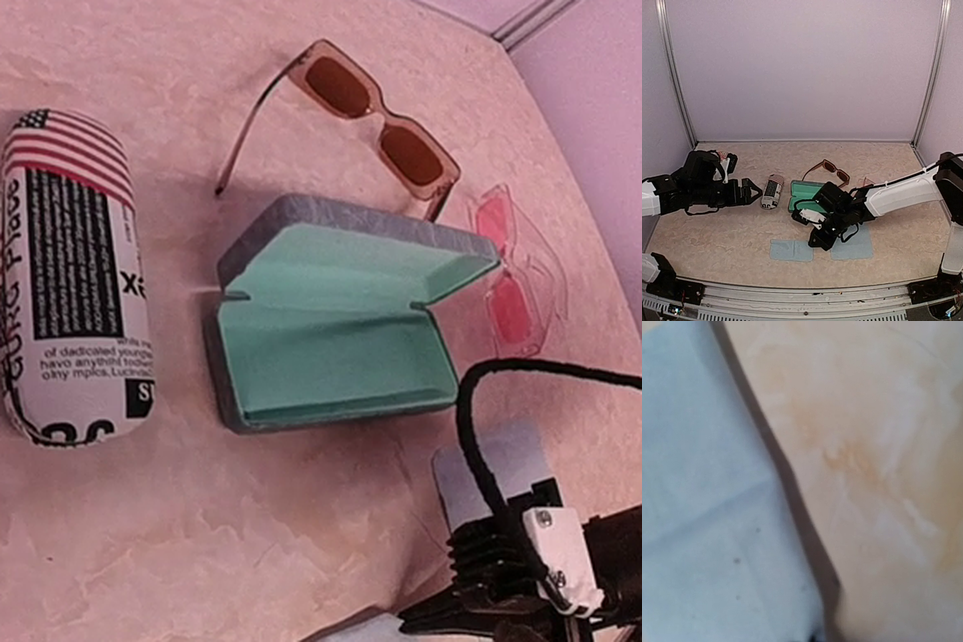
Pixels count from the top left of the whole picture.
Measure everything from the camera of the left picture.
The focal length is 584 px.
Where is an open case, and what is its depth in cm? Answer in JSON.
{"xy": [330, 341], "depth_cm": 32.0}
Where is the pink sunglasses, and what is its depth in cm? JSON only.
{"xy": [517, 275], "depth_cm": 41.0}
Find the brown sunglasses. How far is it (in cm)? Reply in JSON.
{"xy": [411, 155], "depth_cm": 39.8}
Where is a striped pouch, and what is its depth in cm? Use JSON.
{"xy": [66, 299], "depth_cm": 21.9}
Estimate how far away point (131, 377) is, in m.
0.23
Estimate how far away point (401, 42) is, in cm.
50.6
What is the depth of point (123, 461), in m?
0.25
